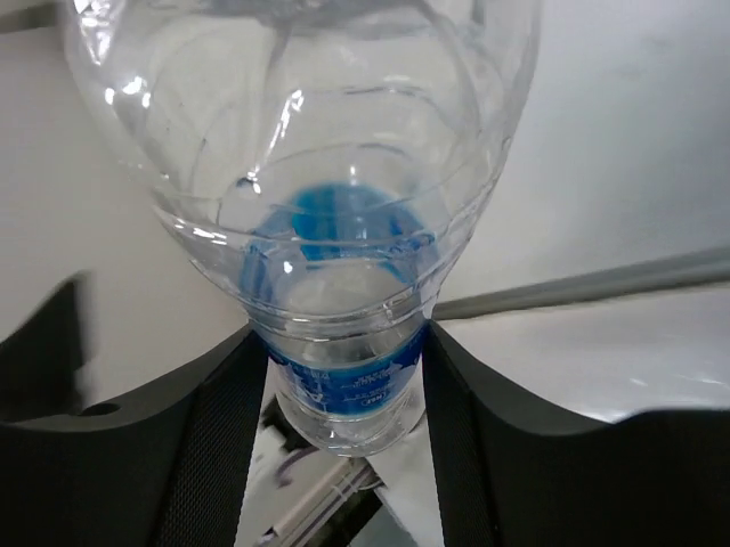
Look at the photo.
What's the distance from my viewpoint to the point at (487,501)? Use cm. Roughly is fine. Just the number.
7
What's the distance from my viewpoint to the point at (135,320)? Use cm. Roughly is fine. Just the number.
81
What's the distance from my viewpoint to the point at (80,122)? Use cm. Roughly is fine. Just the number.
81
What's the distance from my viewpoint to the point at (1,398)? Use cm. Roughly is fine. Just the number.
28
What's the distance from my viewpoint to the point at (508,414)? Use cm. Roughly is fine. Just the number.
7
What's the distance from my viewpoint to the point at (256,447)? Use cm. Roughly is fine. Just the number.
55
